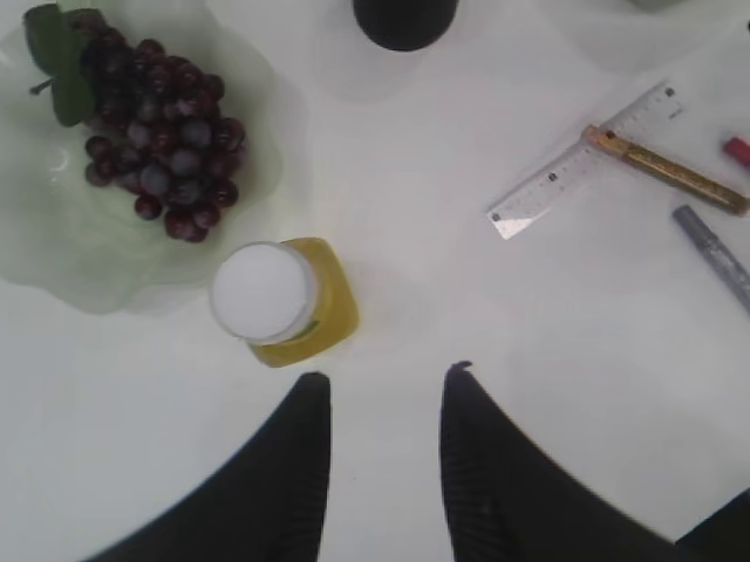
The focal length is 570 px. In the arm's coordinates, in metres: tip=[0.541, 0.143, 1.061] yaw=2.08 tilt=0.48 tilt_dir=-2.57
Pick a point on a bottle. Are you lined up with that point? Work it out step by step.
Bottle: at (400, 24)
Where the gripper would land: (392, 351)
Offset right in the image ~ 0.003 m
Offset up in the image ~ 0.230 m
Image right, in the arm's axes = (cos(yaw), sin(yaw)) = (cos(2.08), sin(2.08)) = (-0.487, 0.873)
Image up, in the arm's axes = (-sin(yaw), cos(yaw)) = (-0.873, -0.487)
Move = offset right * image right + offset up * image up = 0.003 * (-0.487, 0.873) + 0.230 * (-0.873, -0.487) = (-0.202, -0.109) m
Goal = tip + move = (0.541, 0.143) + (-0.202, -0.109) = (0.339, 0.034) m
Distance to move = sqrt((-0.202)**2 + (-0.109)**2) = 0.230 m
Lined up (within 0.02 m)? 0.230 >= 0.02, so no
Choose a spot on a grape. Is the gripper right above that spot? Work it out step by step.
Grape: at (193, 131)
Where the gripper would land: (392, 351)
Offset right in the image ~ -0.125 m
Offset up in the image ~ 0.137 m
Image right, in the arm's axes = (cos(yaw), sin(yaw)) = (cos(2.08), sin(2.08)) = (-0.487, 0.873)
Image up, in the arm's axes = (-sin(yaw), cos(yaw)) = (-0.873, -0.487)
Move = offset right * image right + offset up * image up = -0.125 * (-0.487, 0.873) + 0.137 * (-0.873, -0.487) = (-0.059, -0.176) m
Goal = tip + move = (0.541, 0.143) + (-0.059, -0.176) = (0.482, -0.033) m
Distance to move = sqrt((-0.059)**2 + (-0.176)**2) = 0.186 m
Lined up (within 0.02 m)? 0.186 >= 0.02, so no
